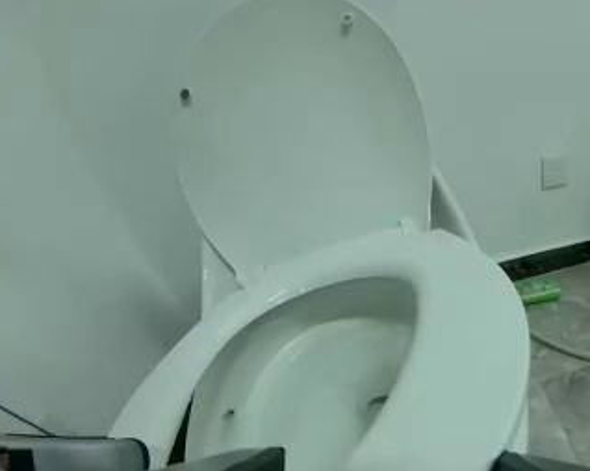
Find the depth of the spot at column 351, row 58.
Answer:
367 millimeters.
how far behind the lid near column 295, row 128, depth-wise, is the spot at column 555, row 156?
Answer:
144 millimeters.
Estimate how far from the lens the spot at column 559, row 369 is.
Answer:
395 millimeters.
